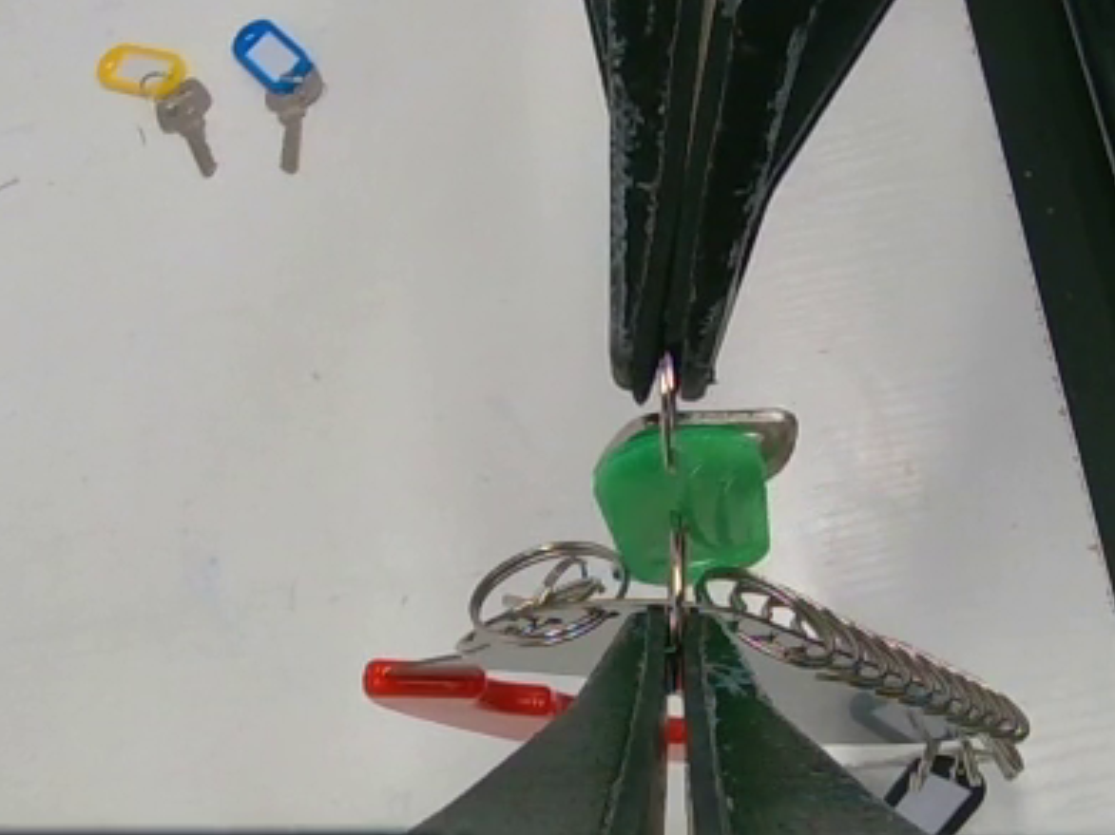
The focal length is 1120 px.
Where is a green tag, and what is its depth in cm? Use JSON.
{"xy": [717, 480], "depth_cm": 14.7}
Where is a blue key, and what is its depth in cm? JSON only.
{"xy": [260, 29], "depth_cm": 47.8}
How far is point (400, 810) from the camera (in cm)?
35.6
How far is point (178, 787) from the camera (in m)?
0.375
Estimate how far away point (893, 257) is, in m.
0.381
